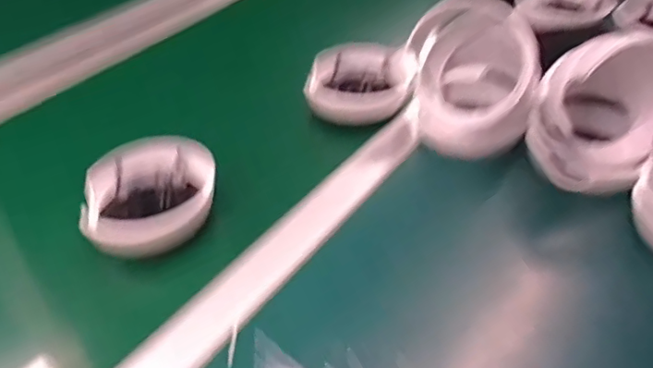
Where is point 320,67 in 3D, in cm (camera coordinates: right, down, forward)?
(-0.7, -13.7, 65.6)

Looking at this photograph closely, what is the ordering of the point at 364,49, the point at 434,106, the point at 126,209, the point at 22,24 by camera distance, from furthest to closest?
the point at 22,24
the point at 364,49
the point at 434,106
the point at 126,209

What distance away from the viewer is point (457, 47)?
575 mm

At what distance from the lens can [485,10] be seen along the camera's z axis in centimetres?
53.7

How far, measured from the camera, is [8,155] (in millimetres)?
697

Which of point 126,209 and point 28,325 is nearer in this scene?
point 126,209

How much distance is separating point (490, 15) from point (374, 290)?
0.283 metres

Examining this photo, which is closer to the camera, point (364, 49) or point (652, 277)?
point (652, 277)

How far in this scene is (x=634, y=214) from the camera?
480mm

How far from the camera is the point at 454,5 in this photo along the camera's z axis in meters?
0.541

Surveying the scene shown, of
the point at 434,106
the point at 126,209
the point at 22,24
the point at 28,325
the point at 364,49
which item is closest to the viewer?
the point at 126,209

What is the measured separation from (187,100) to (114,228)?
0.266m

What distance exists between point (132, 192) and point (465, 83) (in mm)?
390

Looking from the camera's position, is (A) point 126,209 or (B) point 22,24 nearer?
(A) point 126,209

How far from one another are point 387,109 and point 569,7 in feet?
1.127

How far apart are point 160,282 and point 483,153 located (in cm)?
43.3

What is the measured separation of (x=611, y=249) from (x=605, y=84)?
0.162m

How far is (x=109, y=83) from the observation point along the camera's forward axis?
0.723 metres

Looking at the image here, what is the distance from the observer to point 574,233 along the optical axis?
1.645 ft

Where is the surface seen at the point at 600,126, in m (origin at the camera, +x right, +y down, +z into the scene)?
(0.278, -0.059, 0.573)

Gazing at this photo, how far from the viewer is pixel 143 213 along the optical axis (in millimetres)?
513

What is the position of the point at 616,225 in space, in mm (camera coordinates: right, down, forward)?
(247, 35, 486)

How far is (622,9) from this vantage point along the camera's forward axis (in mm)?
725
